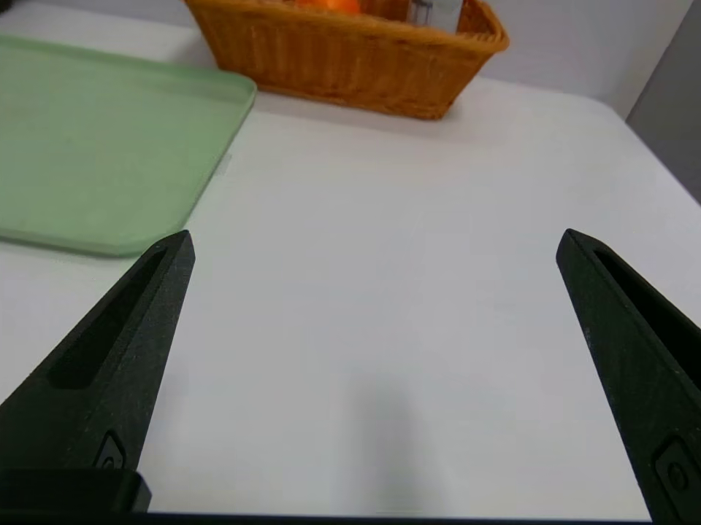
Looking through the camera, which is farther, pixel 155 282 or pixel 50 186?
pixel 50 186

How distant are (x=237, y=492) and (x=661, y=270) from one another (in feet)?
1.023

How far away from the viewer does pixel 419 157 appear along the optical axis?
1.329 feet

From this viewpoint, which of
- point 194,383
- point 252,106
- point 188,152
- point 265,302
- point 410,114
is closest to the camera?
point 194,383

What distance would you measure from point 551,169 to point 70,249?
1.255 ft

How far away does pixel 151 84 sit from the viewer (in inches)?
16.89

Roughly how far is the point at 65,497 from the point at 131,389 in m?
0.028

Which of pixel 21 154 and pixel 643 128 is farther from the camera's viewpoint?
pixel 643 128

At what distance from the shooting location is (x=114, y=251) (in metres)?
0.257

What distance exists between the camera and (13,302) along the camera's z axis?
22.5cm

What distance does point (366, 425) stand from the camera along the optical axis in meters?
0.206

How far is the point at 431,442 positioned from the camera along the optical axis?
20.5cm

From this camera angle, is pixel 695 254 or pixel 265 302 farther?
pixel 695 254

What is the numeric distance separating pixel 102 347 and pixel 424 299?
0.686 feet

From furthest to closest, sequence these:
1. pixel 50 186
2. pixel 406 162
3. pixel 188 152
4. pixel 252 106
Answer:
1. pixel 252 106
2. pixel 406 162
3. pixel 188 152
4. pixel 50 186

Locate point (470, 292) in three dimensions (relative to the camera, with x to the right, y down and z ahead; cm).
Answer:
(7.1, 1.8, 28.4)

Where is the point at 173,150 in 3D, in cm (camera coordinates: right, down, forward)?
(-13.3, -8.4, 35.0)

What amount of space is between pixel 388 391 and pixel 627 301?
143 millimetres

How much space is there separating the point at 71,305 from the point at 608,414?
26.8cm

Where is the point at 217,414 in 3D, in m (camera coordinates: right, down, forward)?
(-0.056, 0.065, 0.198)

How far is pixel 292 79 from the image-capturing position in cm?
44.7

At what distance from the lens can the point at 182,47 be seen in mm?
521

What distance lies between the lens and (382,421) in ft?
0.685
